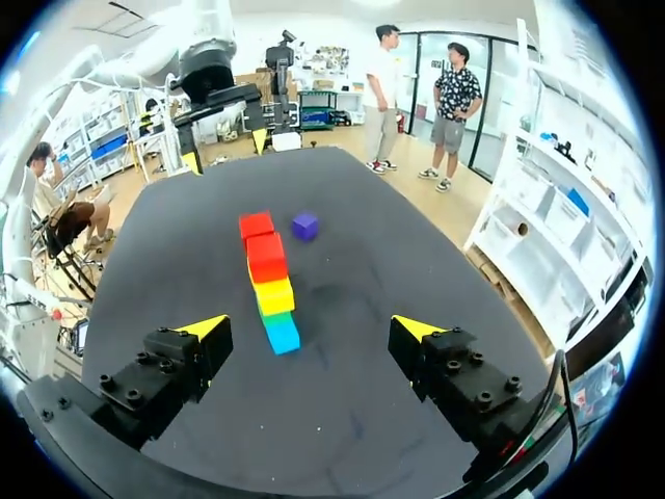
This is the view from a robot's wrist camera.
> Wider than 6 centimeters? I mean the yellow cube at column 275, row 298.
no
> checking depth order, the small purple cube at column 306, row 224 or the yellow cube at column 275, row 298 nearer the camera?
yellow cube
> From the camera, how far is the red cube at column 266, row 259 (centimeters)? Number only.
17.0
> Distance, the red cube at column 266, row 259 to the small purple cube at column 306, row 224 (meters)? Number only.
0.182
